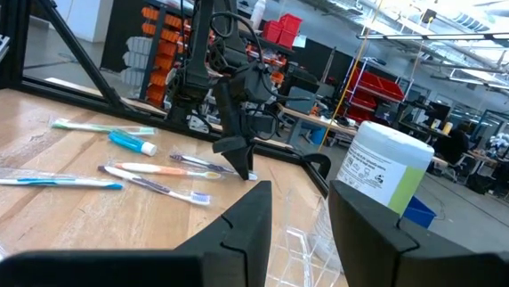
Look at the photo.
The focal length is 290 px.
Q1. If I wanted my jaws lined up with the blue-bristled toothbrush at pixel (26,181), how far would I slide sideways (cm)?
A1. 32 centimeters to the left, roughly.

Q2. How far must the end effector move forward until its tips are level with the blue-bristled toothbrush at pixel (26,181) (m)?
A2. 0.22 meters or so.

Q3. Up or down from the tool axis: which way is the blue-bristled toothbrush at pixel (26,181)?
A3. It's down in the gripper's frame.

